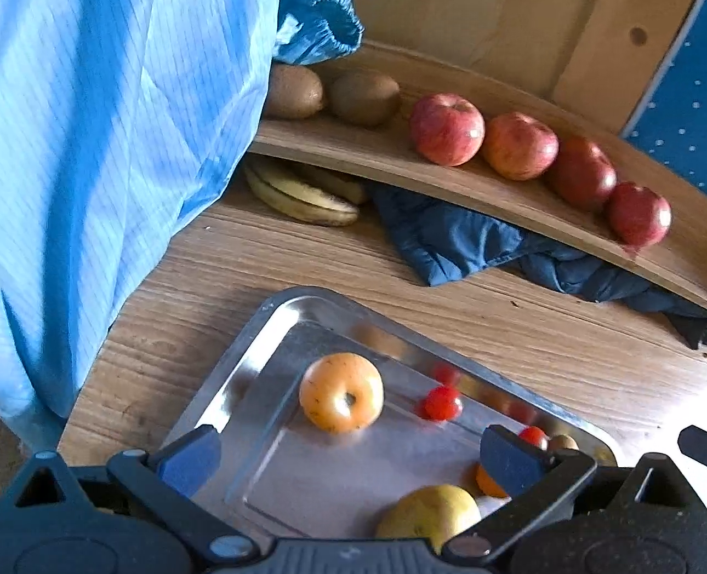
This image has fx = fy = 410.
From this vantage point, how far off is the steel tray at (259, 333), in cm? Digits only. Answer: 22.1
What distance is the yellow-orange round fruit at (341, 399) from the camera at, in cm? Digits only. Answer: 18.6
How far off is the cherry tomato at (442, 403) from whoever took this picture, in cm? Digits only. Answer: 21.4
